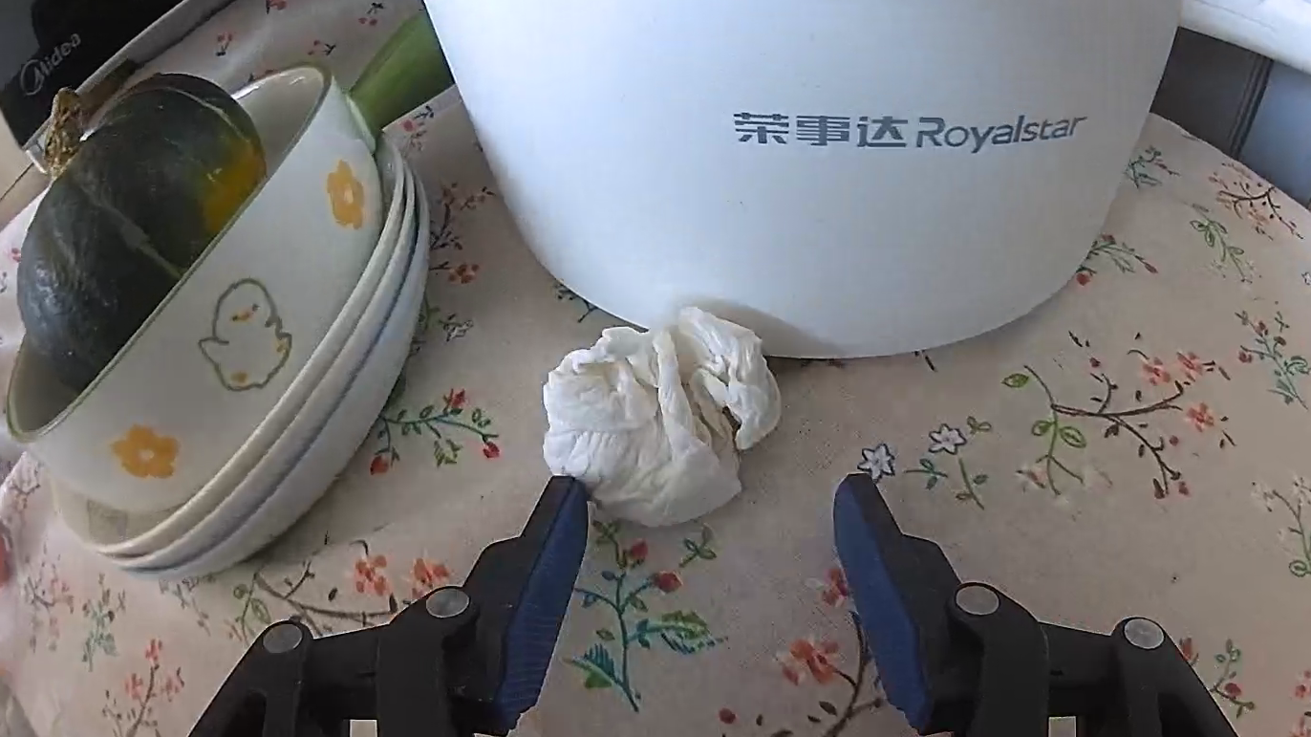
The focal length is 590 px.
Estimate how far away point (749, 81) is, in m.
0.085
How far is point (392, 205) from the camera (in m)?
0.140
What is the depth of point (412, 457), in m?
0.141
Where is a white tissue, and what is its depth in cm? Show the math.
Position in the image: (653, 415)
Edges: (544, 451), (778, 390)
Apparent size = sqrt((778 - 544)^2 + (451 - 390)^2) = 242 px
Actual size: about 5.0 cm
Distance = focal length * actual size / apparent size = 590 * 5.0 / 242 = 12.2 cm
